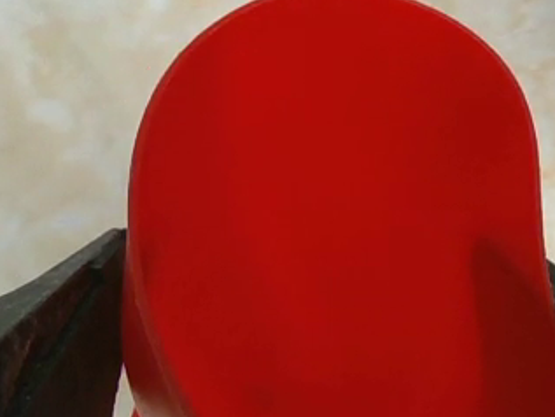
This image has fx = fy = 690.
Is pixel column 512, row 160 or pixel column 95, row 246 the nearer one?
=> pixel column 512, row 160
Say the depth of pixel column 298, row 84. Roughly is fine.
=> 12 centimetres
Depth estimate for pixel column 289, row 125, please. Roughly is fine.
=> 12 centimetres
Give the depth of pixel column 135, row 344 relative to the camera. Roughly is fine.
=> 10 centimetres
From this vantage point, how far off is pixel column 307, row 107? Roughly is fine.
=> 12 centimetres
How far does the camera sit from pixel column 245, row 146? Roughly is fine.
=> 12 centimetres
